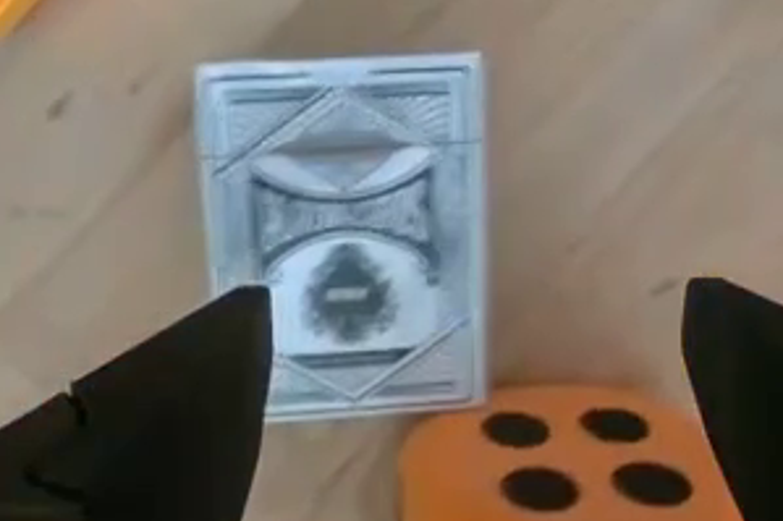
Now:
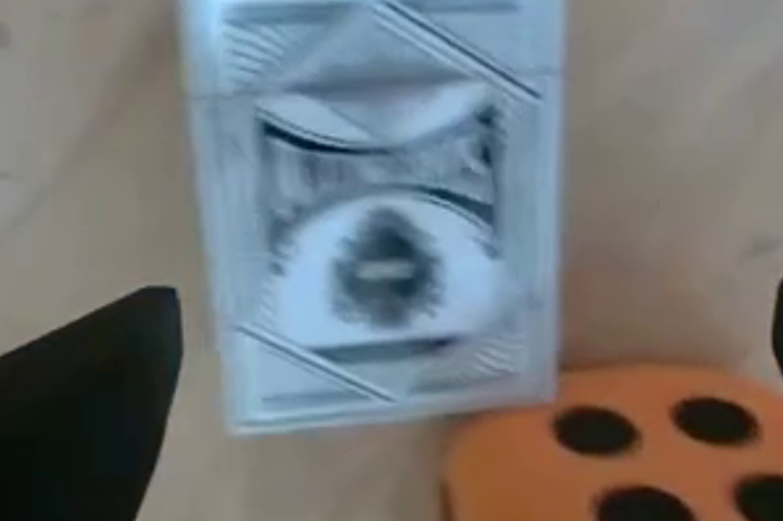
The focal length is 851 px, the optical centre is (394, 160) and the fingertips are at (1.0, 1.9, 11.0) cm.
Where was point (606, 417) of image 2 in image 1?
[525, 420]
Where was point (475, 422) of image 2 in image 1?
[424, 423]
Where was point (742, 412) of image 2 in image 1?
[636, 419]
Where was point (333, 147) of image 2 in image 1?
[307, 197]
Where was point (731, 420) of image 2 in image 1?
[626, 424]
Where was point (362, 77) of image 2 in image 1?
[330, 144]
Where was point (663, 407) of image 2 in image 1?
[573, 414]
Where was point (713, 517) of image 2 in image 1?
[597, 490]
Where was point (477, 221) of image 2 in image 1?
[420, 256]
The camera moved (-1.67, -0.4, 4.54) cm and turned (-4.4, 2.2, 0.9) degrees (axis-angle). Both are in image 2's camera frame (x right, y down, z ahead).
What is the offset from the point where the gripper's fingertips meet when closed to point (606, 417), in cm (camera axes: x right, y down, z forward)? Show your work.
Match in image 1: (525, 420)
Lens distortion: small
Corrected for the turn = (525, 420) rotated by (4.4, -2.2, -0.9) degrees = (493, 347)
Parallax in x = 493 − 606 = -113 px
Pixels from centre = 493 − 394 = 99 px
Depth = (focal length × move right − pixels from centre × move ahead) / parallax = (851 × (-1.67) − 99 × 4.54) / (-113) = (-1421.17 − 449.46) / (-113) = -1870.63 / (-113) = 16.6 cm
Right of the camera = (x − centre x) × depth / focal length = (606 − 394) × 16.6 / 851 = 4.1 cm
Down from the camera = (y − centre y) × depth / focal length = (417 − 160) × 16.6 / 851 = 5.0 cm
From the fingertips = (right, down, depth) − fingertips = (4.1, 5.0, 16.6) − (1.0, 1.9, 11.0) = (3.1, 3.1, 5.6) cm
Is that point where the fingertips would close? no
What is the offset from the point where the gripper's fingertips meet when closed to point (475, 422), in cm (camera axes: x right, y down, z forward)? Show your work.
Match in image 1: (424, 423)
Lens distortion: small
Corrected for the turn = (424, 423) rotated by (4.4, -2.2, -0.9) degrees = (395, 353)
Parallax in x = 395 − 475 = -80 px
Pixels from centre = 395 − 394 = 1 px
Depth = (focal length × move right − pixels from centre × move ahead) / parallax = (851 × (-1.67) − 1 × 4.54) / (-80) = (-1421.17 − 4.54) / (-80) = -1425.71 / (-80) = 17.8 cm
Right of the camera = (x − centre x) × depth / focal length = (475 − 394) × 17.8 / 851 = 1.7 cm
Down from the camera = (y − centre y) × depth / focal length = (422 − 160) × 17.8 / 851 = 5.5 cm
From the fingertips = (right, down, depth) − fingertips = (1.7, 5.5, 17.8) − (1.0, 1.9, 11.0) = (0.7, 3.6, 6.8) cm
Is that point where the fingertips would close? no
